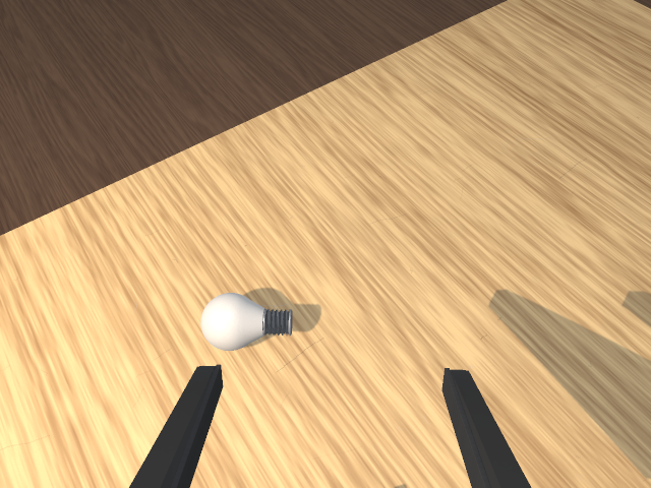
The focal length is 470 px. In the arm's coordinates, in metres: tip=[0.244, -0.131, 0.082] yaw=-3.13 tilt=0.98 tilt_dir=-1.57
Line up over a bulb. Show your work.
Bulb: at (241, 321)
Where the gripper would land if lowered straight down: (325, 468)
Gap right in the picture ≈ -0.051 m
Gap up in the picture ≈ 0.075 m
Picture right, in the arm's axes = (cos(yaw), sin(yaw)) = (cos(-3.13), sin(-3.13)) = (-1.000, -0.012)
Picture up, in the arm's axes = (-sin(yaw), cos(yaw)) = (0.012, -1.000)
Move = gap right * picture right + gap up * picture up = -0.051 * (-1.000, -0.012) + 0.075 * (0.012, -1.000) = (0.052, -0.074) m
Target = tip + move = (0.244, -0.131) + (0.052, -0.074) = (0.296, -0.205) m
Distance to move = sqrt(0.052^2 + (-0.074)^2) = 0.090 m
Lined up before moving (within 0.02 m)? 0.090 >= 0.02, so no
